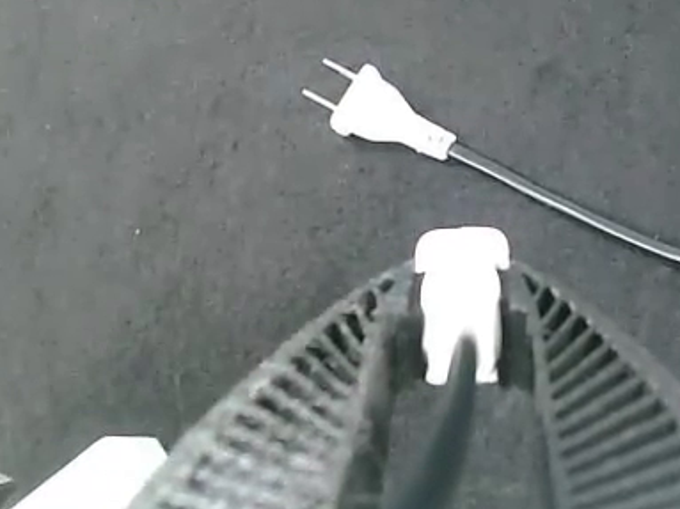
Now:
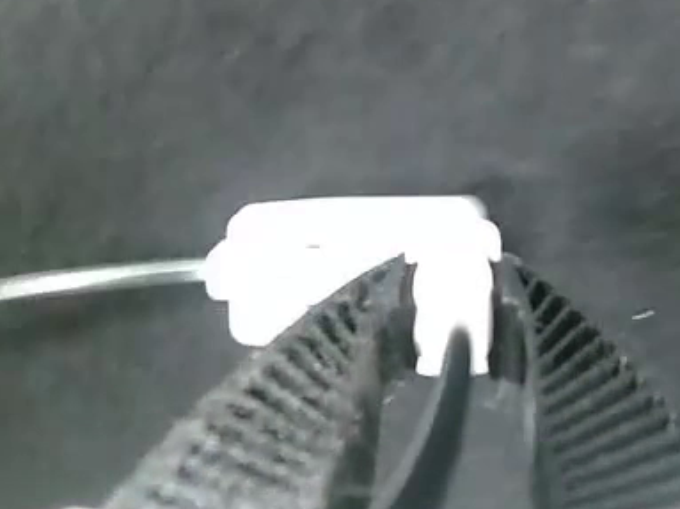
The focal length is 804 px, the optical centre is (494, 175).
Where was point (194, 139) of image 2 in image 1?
hidden
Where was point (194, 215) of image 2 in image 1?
out of view
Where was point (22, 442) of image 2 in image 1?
out of view
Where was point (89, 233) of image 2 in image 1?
out of view
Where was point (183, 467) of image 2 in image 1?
on the gripper
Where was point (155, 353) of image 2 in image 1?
out of view
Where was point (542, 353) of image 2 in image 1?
on the gripper
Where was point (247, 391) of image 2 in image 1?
on the gripper
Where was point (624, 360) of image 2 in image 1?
on the gripper
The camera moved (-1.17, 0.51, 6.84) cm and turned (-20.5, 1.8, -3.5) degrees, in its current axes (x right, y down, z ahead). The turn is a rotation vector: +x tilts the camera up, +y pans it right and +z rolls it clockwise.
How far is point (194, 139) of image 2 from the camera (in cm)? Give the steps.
Match in image 1: hidden, so can't triangulate
Depth: about 18.0 cm
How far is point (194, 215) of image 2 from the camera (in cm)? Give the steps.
Match in image 1: out of view, so can't triangulate
Depth: about 18.0 cm
